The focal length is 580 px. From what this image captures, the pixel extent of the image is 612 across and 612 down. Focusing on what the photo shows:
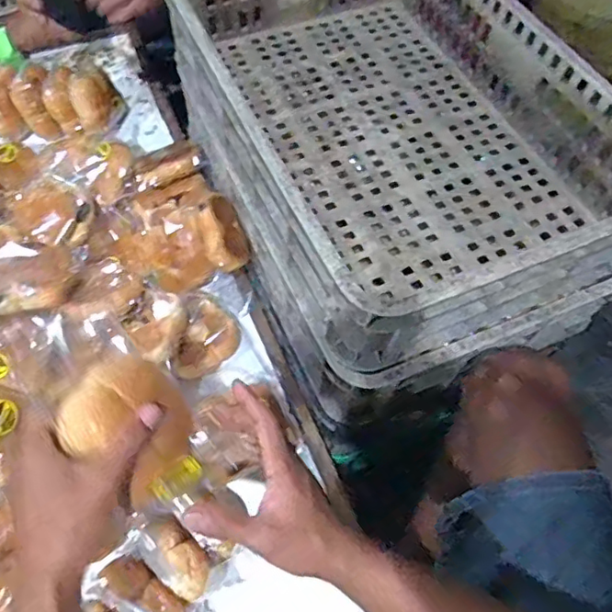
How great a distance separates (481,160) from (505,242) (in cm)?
12.7

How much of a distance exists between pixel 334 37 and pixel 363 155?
0.246 metres

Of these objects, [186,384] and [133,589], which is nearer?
[133,589]

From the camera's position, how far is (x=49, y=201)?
795 mm

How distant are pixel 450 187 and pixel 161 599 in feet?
1.881

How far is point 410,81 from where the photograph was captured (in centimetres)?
83.8

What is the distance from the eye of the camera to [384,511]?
0.849 m

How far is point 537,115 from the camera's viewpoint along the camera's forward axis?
0.727 meters

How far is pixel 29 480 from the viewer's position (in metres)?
0.410

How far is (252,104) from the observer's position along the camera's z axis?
0.788m

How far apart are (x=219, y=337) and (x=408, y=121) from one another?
39.7cm

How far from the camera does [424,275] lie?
2.213 ft

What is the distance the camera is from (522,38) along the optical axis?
71.1 cm

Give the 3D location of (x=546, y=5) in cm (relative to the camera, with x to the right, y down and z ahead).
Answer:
(41.6, -52.4, 98.8)

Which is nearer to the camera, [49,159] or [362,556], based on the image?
[362,556]

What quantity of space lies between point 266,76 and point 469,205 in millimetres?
354

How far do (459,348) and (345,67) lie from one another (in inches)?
18.87

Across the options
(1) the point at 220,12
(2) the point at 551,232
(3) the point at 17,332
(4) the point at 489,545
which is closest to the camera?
(4) the point at 489,545

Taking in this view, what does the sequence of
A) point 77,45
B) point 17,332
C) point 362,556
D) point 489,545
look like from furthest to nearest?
1. point 77,45
2. point 17,332
3. point 489,545
4. point 362,556

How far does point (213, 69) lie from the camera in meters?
0.636

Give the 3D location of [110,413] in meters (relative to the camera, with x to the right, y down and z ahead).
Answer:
(-0.147, 0.080, 0.431)

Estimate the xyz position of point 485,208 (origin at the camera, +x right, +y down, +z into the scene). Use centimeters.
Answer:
(22.5, -12.4, 72.8)
